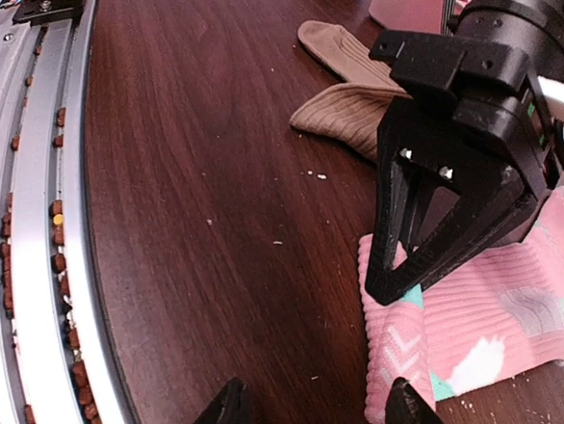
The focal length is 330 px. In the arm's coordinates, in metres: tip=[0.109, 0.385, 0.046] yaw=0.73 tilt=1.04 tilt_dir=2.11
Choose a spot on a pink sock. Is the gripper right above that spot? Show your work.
Pink sock: at (505, 315)
Going straight down, the gripper lands at: (291, 399)
Offset right in the picture ≈ 0.120 m
Offset up in the picture ≈ 0.036 m
Picture right, in the arm's axes = (cos(yaw), sin(yaw)) = (cos(0.73), sin(0.73)) = (0.745, 0.667)
Picture up, in the arm's axes = (-sin(yaw), cos(yaw)) = (-0.667, 0.745)
Move = offset right × picture right + offset up × picture up = 0.120 × (0.745, 0.667) + 0.036 × (-0.667, 0.745) = (0.065, 0.107) m
Goal = tip + move = (0.109, 0.385) + (0.065, 0.107) = (0.174, 0.492) m
Distance to move = √(0.065² + 0.107²) = 0.125 m
Lined up (within 0.02 m)? 0.125 ≥ 0.02, so no
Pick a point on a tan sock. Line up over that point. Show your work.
Tan sock: at (330, 42)
Going straight down, the gripper lands at: (291, 399)
Offset right in the picture ≈ 0.021 m
Offset up in the picture ≈ 0.267 m
Picture right, in the arm's axes = (cos(yaw), sin(yaw)) = (cos(0.73), sin(0.73)) = (0.745, 0.667)
Picture up, in the arm's axes = (-sin(yaw), cos(yaw)) = (-0.667, 0.745)
Move = offset right × picture right + offset up × picture up = 0.021 × (0.745, 0.667) + 0.267 × (-0.667, 0.745) = (-0.162, 0.213) m
Goal = tip + move = (0.109, 0.385) + (-0.162, 0.213) = (-0.053, 0.598) m
Distance to move = √((-0.162)² + 0.213²) = 0.268 m
Lined up before moving (within 0.02 m)? 0.268 ≥ 0.02, so no
